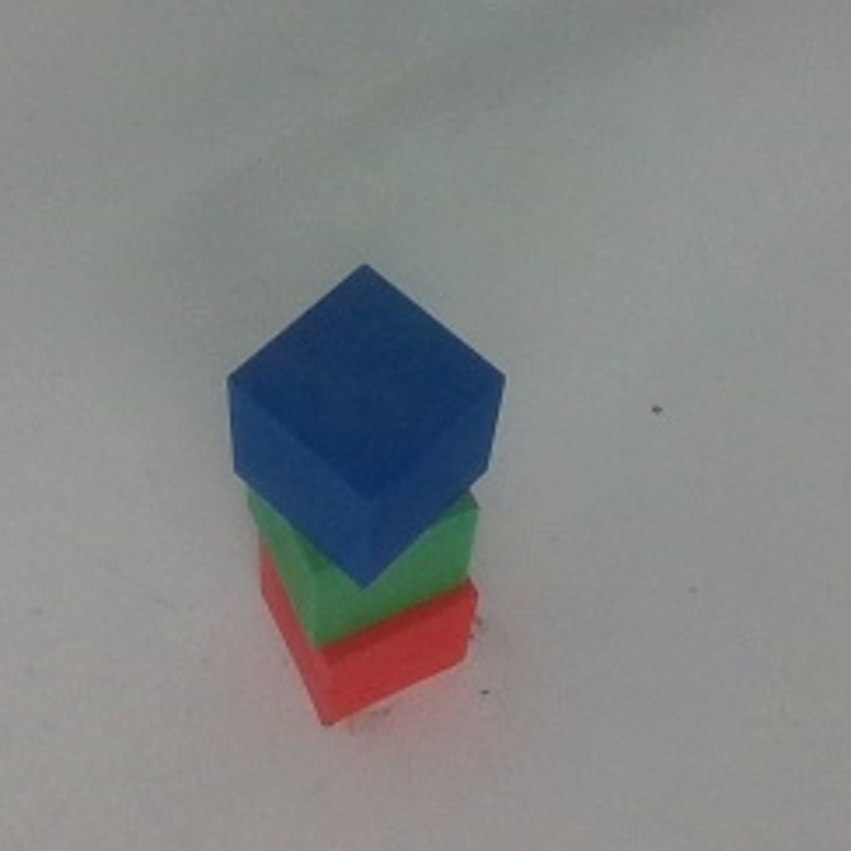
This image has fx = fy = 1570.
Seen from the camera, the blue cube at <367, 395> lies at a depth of 39.0 cm.
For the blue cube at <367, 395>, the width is 6.4 cm.
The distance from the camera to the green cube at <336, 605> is 42.9 cm.
